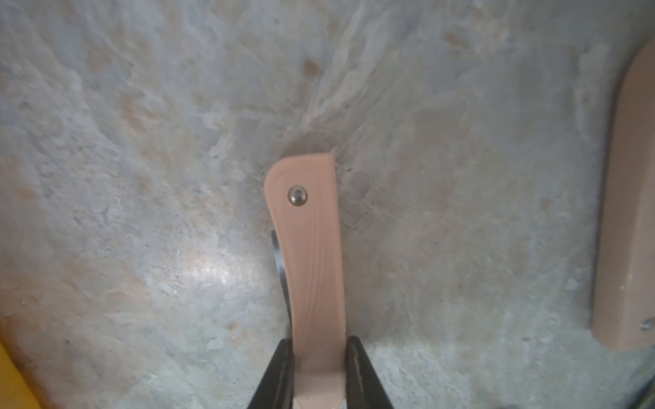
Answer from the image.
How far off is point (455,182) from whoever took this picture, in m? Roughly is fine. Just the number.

0.08

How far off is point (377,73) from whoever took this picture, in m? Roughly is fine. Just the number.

0.07

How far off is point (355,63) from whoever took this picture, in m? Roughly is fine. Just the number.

0.07

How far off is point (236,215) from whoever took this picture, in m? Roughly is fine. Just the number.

0.08

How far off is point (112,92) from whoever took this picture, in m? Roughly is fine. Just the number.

0.07

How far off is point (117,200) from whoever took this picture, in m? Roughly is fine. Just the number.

0.08

